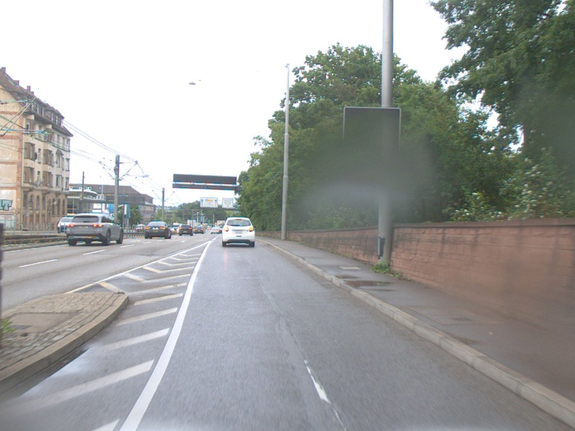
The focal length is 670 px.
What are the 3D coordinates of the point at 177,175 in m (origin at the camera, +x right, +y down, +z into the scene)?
(-13.03, -4.56, 79.65)

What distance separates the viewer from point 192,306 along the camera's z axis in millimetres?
11445

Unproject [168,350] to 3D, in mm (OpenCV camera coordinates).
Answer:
(-1382, 1493, 7750)

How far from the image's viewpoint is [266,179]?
5906 cm

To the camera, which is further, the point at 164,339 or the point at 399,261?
the point at 399,261

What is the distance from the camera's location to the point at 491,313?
10698mm

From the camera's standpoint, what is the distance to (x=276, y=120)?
249 feet

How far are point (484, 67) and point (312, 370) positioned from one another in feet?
51.7

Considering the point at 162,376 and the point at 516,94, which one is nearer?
the point at 162,376

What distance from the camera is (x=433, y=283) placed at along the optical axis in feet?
44.8

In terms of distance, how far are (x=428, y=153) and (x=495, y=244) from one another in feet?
48.6

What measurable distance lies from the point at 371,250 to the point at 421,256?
5027 millimetres

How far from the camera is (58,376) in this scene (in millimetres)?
6714

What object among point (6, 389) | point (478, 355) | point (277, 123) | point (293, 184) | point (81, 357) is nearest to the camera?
point (6, 389)

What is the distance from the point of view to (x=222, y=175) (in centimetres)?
8000

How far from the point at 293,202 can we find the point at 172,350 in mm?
39375

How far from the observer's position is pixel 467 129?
87.8 feet

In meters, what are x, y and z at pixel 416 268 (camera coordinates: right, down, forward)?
(2.93, 1.15, 15.08)

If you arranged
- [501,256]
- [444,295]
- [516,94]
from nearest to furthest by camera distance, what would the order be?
1. [501,256]
2. [444,295]
3. [516,94]

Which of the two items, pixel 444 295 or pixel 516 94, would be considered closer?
pixel 444 295

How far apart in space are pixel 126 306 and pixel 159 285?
3871mm

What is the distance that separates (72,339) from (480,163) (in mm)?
18247

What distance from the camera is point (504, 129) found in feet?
75.1
